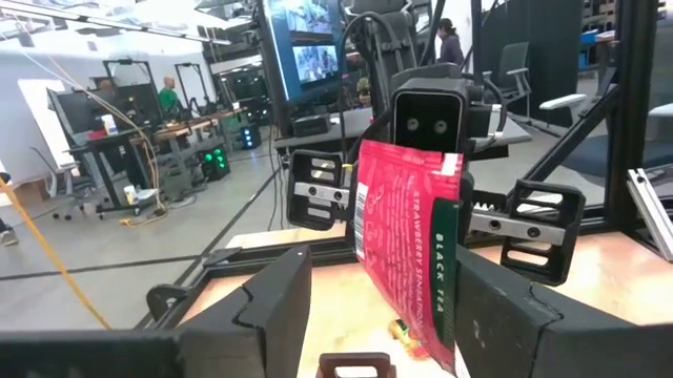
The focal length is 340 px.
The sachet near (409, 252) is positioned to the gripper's right.
